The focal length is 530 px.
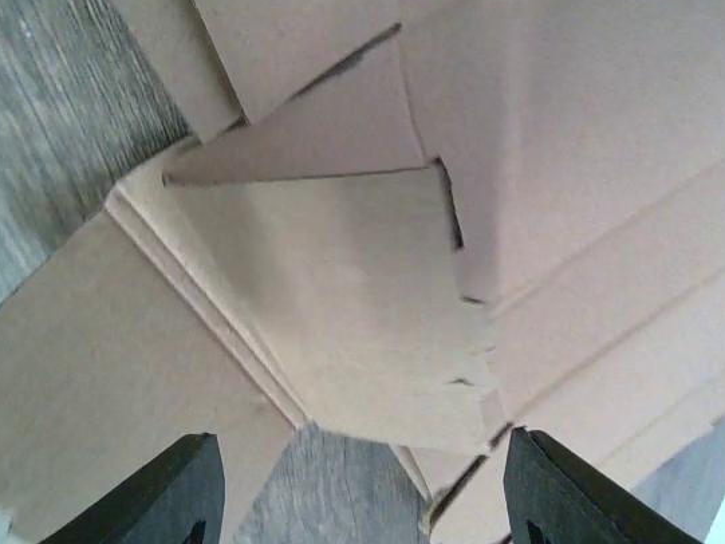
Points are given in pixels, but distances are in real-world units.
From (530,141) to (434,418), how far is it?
74 millimetres

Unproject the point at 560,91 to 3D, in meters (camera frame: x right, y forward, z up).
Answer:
(0.050, 0.131, 0.045)

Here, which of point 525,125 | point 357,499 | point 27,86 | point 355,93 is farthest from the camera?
point 357,499

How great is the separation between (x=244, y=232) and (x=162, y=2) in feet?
0.130

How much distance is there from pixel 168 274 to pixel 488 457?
0.134 metres

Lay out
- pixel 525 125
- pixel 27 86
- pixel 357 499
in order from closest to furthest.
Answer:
pixel 27 86, pixel 525 125, pixel 357 499

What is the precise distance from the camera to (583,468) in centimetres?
7.4

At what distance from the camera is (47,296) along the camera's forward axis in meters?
0.089

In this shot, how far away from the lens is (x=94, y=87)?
9.1 cm

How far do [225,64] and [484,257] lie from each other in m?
0.088

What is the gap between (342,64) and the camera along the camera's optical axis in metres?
0.103

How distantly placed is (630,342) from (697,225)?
49mm

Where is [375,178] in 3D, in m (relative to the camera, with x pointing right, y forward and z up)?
(0.002, 0.079, 0.014)

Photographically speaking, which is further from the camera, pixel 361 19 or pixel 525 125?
pixel 525 125

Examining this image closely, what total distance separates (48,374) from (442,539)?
0.163 m

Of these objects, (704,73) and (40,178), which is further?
(704,73)

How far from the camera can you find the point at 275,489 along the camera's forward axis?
0.538 ft

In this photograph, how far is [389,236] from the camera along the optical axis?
3.38 inches

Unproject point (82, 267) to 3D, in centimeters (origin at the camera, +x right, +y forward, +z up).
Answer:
(-4.9, 9.2, 0.1)

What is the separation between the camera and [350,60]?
0.104 metres

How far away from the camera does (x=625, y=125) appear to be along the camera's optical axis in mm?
146

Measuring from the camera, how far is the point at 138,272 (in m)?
0.099

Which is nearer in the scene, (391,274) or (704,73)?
(391,274)
